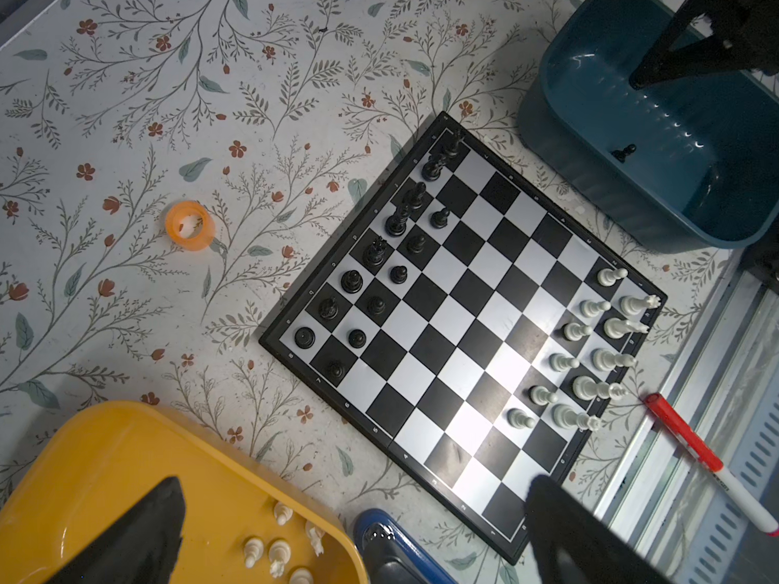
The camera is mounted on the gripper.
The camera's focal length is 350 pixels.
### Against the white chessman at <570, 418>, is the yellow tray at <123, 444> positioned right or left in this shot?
left

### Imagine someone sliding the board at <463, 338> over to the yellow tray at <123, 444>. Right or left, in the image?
left

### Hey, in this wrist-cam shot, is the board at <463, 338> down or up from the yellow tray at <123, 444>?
up

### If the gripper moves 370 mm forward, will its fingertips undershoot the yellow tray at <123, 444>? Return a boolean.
false

